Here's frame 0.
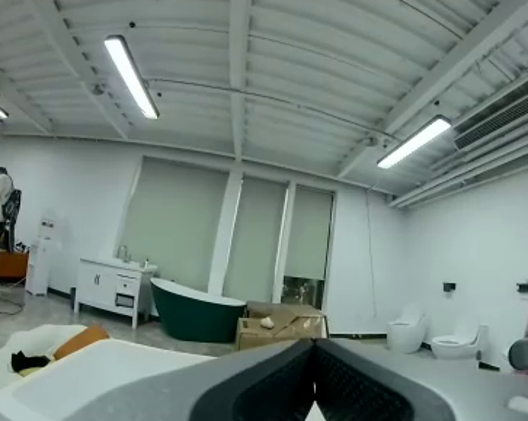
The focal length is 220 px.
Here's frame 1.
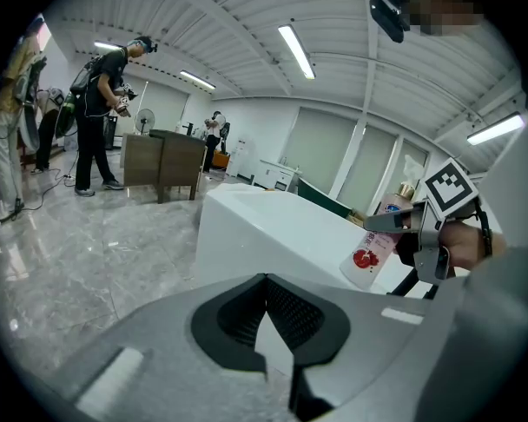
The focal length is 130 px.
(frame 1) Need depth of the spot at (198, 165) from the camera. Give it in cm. Roughly 142 cm.
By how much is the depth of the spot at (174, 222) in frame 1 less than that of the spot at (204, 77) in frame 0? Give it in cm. 127 cm.
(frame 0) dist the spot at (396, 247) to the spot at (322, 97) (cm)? Roughly 299 cm.
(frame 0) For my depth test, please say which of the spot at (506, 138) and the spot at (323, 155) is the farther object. The spot at (323, 155).
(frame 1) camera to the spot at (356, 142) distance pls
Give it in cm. Roughly 249 cm.
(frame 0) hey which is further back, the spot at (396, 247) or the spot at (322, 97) The spot at (396, 247).
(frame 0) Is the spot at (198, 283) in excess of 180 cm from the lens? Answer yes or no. Yes.
